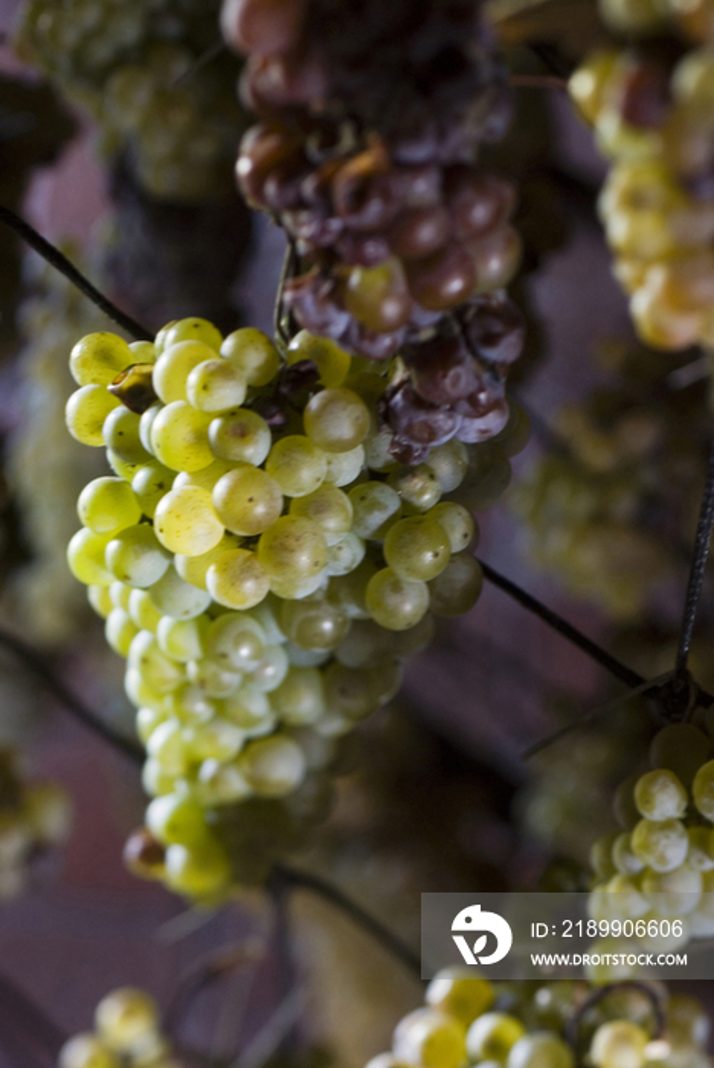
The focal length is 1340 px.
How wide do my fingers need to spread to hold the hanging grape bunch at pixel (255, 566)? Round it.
11 cm.
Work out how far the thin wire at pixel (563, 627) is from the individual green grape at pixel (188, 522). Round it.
12 cm.
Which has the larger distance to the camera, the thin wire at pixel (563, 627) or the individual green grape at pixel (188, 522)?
The thin wire.
